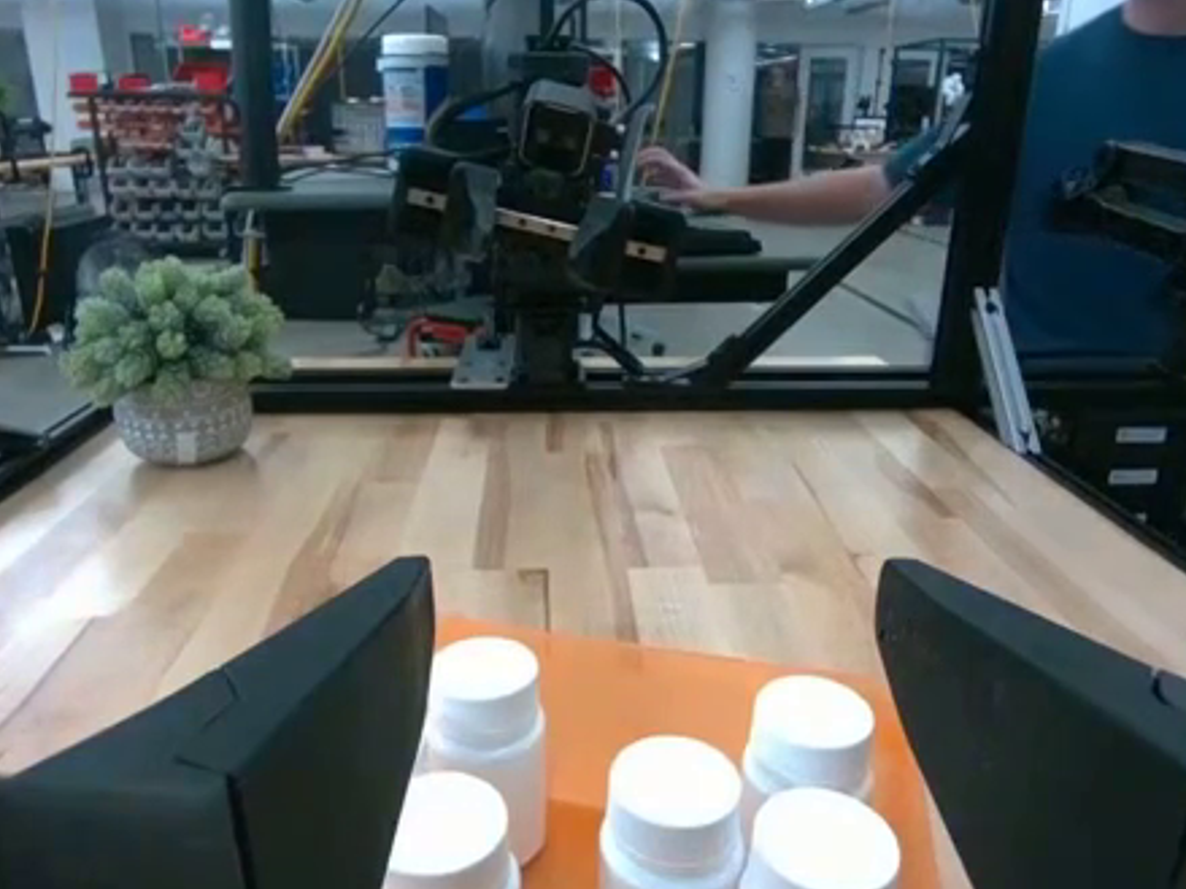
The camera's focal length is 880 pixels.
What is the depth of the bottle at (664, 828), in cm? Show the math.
Physical size ~ 3.6 cm
Endpoints: (601, 828), (738, 828)
Apparent size = 738 - 601 = 137 px
Distance from the camera = focal length * physical size / apparent size = 880 * 3.6 / 137 = 23.1 cm
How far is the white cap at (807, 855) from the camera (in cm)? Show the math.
Physical size ~ 3.5 cm
Endpoints: (752, 855), (898, 855)
Apparent size = 898 - 752 = 146 px
Distance from the camera = focal length * physical size / apparent size = 880 * 3.5 / 146 = 21.1 cm
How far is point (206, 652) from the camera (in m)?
0.35
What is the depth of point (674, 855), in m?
0.23
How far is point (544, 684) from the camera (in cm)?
32.7
